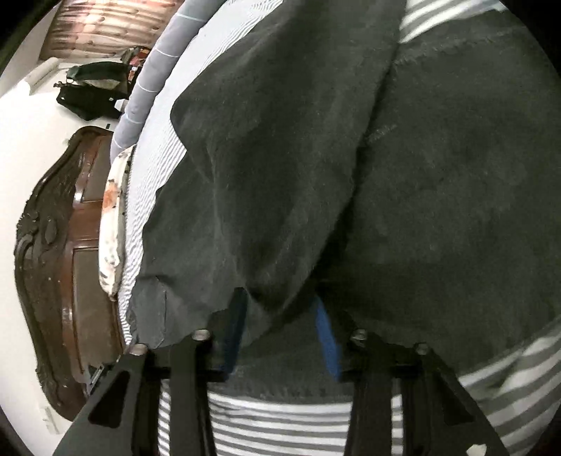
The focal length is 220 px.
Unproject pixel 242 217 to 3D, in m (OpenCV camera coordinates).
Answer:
(-0.021, -0.012, 0.123)

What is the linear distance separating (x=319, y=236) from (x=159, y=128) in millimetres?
551

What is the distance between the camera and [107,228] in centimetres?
60.6

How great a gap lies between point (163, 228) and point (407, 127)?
242 mm

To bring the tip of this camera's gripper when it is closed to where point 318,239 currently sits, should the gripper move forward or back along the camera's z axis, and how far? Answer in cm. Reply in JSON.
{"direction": "back", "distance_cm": 2.2}

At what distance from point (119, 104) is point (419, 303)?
8.042 ft

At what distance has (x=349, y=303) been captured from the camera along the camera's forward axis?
10.2cm

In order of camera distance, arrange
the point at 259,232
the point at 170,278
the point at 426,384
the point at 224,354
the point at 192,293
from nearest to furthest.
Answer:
the point at 426,384 < the point at 224,354 < the point at 259,232 < the point at 192,293 < the point at 170,278

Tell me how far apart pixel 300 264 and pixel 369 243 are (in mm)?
37

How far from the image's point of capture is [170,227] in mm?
210

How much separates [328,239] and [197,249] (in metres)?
0.123

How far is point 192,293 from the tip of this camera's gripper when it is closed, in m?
0.097

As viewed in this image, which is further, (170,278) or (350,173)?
(170,278)

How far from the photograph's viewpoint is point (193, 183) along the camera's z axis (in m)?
0.190

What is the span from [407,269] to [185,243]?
0.607ft

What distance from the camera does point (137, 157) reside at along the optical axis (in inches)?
25.80

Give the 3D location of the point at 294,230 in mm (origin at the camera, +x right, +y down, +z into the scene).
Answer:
(8, -4, 114)

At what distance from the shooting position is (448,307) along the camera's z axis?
0.248ft

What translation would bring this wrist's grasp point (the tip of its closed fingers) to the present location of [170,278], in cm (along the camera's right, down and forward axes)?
(-12.0, 0.8, 8.3)

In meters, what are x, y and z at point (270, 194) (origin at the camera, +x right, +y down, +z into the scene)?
(-0.005, -0.024, 0.119)

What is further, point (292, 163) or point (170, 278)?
point (170, 278)

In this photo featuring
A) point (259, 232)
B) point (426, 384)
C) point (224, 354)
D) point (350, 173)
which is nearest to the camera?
point (426, 384)

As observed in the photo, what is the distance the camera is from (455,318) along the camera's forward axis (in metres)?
0.072

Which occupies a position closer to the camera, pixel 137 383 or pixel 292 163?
pixel 137 383

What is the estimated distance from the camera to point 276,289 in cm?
11.8

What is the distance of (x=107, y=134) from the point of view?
126.0cm

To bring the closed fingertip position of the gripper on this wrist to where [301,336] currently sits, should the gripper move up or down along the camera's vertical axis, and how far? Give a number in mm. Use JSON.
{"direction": "down", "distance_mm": 21}
